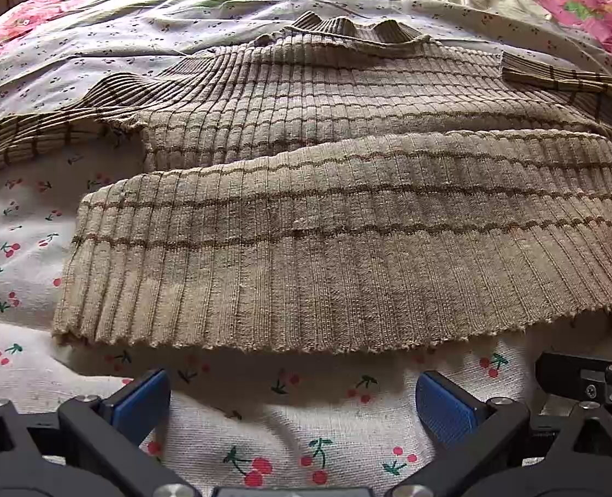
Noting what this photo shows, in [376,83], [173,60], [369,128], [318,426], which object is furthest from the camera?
[173,60]

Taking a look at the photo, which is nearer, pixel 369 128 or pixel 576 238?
pixel 576 238

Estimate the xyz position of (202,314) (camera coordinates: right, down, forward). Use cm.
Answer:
(-4.5, 2.8, 17.1)

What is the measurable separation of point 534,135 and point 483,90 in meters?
0.115

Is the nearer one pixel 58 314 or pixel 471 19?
pixel 58 314

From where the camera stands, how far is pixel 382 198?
21.4 cm

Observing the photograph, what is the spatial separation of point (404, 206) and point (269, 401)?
0.121 meters

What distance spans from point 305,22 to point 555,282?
37.1 cm

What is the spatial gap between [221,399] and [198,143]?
0.614 ft

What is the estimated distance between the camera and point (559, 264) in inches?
7.15

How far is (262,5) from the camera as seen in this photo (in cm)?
54.5

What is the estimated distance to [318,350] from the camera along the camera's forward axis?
16.4 centimetres

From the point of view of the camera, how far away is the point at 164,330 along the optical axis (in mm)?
161

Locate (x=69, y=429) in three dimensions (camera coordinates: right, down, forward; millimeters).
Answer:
(-53, 40, 73)

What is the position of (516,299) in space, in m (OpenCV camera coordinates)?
(0.099, 0.022, 0.171)

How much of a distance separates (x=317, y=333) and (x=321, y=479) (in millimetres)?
61

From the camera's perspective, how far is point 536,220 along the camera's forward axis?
0.206 m

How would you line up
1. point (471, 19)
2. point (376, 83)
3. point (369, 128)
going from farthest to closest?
point (471, 19)
point (376, 83)
point (369, 128)

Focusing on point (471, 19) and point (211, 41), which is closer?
point (211, 41)

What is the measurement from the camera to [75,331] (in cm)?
14.7

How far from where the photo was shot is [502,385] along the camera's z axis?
150mm

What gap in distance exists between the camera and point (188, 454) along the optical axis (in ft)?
0.434

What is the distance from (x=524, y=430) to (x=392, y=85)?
1.110 feet
